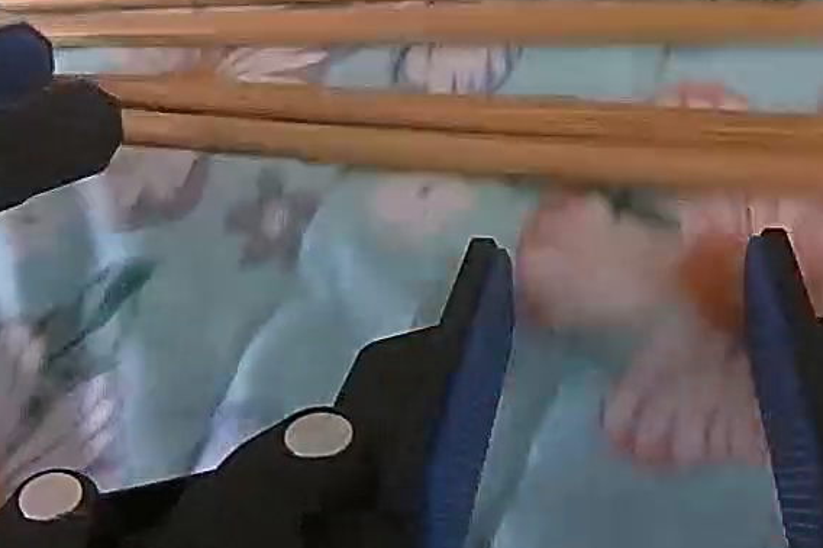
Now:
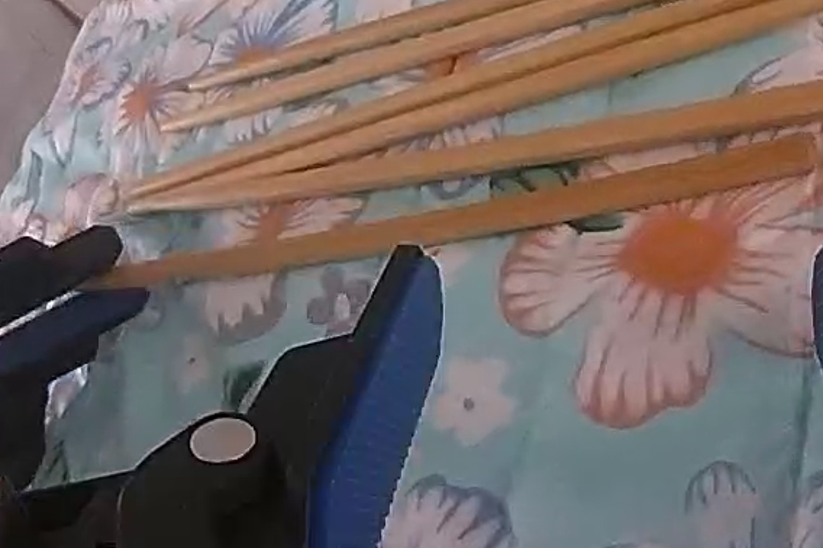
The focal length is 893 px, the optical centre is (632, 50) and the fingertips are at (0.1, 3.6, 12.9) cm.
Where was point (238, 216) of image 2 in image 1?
[140, 61]
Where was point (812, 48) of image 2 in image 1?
out of view
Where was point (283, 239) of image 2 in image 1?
[197, 106]
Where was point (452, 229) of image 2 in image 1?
[445, 158]
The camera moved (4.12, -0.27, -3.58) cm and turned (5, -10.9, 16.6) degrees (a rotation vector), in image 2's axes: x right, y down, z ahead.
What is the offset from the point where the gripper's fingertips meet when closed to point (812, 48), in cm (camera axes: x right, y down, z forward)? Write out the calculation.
Same point in image 1: out of view, so can't triangulate
Depth ≈ 16.6 cm
Right of the camera = (x - centre x) * depth / focal length = (812 - 632) * 16.6 / 893 = 3.3 cm
Down from the camera = (y - centre y) * depth / focal length = (48 - 50) * 16.6 / 893 = 0.0 cm
From the fingertips = (right, down, depth) - fingertips = (3.3, 0.0, 16.6) - (0.1, 3.6, 12.9) = (3.2, -3.6, 3.7) cm
Between the fingers? no
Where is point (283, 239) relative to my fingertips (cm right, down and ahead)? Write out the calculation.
Same point in image 1: (197, 106)
Lens distortion: noticeable, but triangulation still works here
With the camera's turn undone = (197, 106) rotated by (-5, 10.9, -16.6) degrees = (427, 270)
Shift in x = 427 - 283 = 144 px
Pixels from centre = 427 - 632 = -205 px
Depth = (focal length * move right - pixels from centre * move ahead) / shift = (893 * 4.12 - (-205) * (-3.58)) / 144 = (3679.16 - 733.9) / 144 = 2945.26 / 144 = 20.5 cm
Right of the camera ≈ -8.6 cm
Down from the camera ≈ 4.7 cm
From the fingertips = (right, down, depth) - fingertips = (-8.6, 4.7, 20.5) - (0.1, 3.6, 12.9) = (-8.7, 1.1, 7.6) cm
Between the fingers? no
